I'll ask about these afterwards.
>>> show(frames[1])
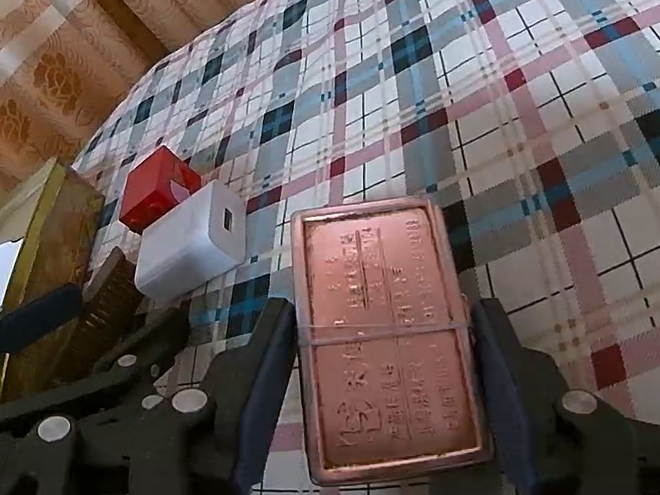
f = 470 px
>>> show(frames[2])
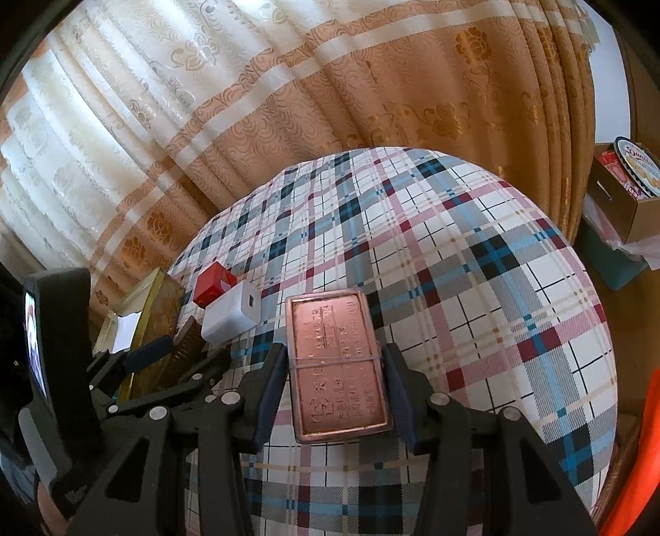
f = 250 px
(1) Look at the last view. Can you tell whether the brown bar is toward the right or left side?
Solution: Left
